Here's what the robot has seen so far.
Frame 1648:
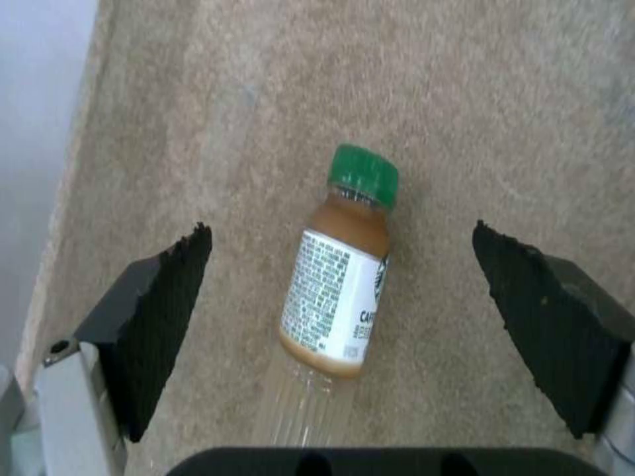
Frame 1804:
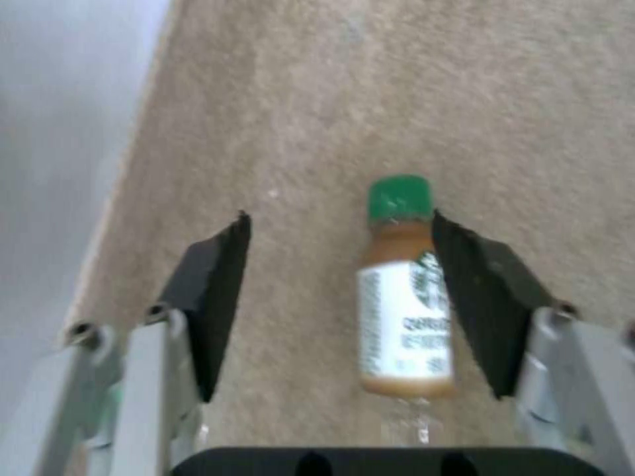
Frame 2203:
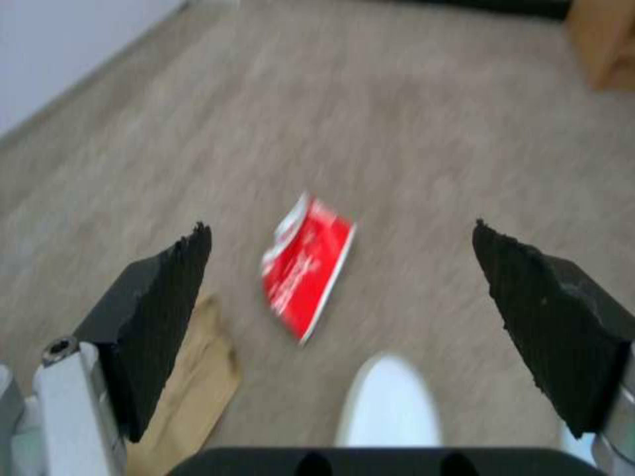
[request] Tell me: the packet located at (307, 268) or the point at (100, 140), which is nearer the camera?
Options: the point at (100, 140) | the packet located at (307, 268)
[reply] the packet located at (307, 268)
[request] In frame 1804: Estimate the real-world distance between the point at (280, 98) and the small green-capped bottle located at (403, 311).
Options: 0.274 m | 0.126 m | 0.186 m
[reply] 0.186 m
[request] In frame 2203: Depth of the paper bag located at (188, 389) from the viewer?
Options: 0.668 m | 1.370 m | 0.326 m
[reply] 0.326 m
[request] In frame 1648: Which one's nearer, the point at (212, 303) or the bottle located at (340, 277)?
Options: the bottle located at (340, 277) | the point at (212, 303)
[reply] the bottle located at (340, 277)
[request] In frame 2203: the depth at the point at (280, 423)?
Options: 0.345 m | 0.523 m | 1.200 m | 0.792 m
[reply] 0.345 m
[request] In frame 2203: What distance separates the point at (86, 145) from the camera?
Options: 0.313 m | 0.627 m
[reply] 0.627 m
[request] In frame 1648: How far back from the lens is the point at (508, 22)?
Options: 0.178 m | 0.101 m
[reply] 0.178 m
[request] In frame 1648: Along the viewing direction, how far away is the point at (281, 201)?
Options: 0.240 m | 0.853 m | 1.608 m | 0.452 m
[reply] 0.240 m
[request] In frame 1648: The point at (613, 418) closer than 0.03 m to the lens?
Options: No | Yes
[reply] No
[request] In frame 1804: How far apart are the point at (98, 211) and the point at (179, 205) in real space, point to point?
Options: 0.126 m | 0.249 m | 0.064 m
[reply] 0.126 m
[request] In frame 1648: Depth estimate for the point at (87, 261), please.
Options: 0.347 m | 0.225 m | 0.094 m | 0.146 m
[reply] 0.347 m
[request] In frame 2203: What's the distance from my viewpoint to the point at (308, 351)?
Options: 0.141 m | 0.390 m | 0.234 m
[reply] 0.390 m
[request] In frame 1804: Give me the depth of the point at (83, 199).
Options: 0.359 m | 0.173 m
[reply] 0.359 m
